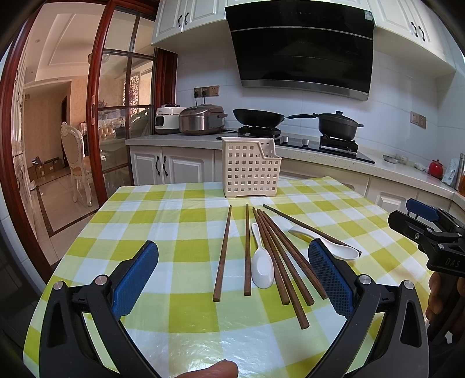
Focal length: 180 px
To move the black pot @ <337, 125> away from the middle of the image, do I slide it left or right?
(A) left
(B) right
B
Suppose two copies of the black pot @ <337, 125> slid sideways at the same speed in opposite directions. Which way, left or right, is the one that exits the photo last going?
(A) right
(B) left
B
